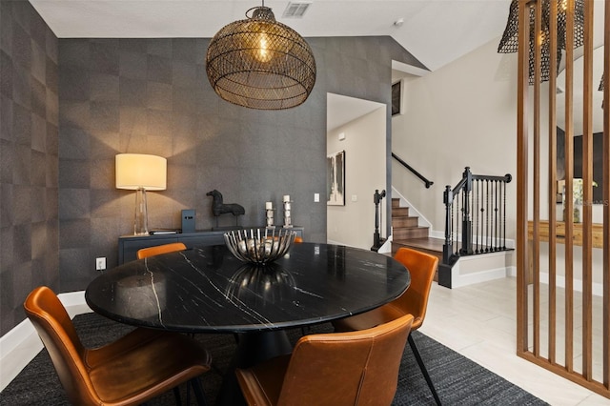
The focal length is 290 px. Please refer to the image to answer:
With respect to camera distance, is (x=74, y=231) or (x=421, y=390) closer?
(x=421, y=390)

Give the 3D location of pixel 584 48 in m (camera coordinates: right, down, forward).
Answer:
(1.55, -0.86, 1.61)

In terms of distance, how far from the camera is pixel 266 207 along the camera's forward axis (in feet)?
11.7

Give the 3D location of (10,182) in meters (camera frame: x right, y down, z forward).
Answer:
(-2.14, -0.15, 2.11)

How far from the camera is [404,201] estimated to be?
18.9 feet

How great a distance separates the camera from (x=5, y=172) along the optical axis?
2.06 m

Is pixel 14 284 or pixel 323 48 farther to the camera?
pixel 323 48

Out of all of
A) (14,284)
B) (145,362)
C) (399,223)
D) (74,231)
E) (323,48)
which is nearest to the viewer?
(145,362)

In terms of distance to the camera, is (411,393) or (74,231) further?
(74,231)

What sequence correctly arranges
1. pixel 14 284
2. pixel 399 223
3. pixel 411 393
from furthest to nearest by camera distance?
pixel 399 223 > pixel 14 284 > pixel 411 393

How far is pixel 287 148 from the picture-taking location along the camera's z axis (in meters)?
3.86

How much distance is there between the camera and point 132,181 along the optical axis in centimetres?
265

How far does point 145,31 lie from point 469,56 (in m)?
4.64

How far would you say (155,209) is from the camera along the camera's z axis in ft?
10.4

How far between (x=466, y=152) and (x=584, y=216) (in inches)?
133

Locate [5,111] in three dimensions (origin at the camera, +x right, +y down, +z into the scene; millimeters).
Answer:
(-2121, -644, 2055)

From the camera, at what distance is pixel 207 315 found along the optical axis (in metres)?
0.86

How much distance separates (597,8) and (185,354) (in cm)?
492

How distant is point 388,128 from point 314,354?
15.2 feet

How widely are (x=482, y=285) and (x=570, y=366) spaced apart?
1939 mm

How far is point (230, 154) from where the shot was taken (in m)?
3.52

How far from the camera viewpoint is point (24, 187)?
2281 mm

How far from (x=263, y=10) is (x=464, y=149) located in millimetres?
4187
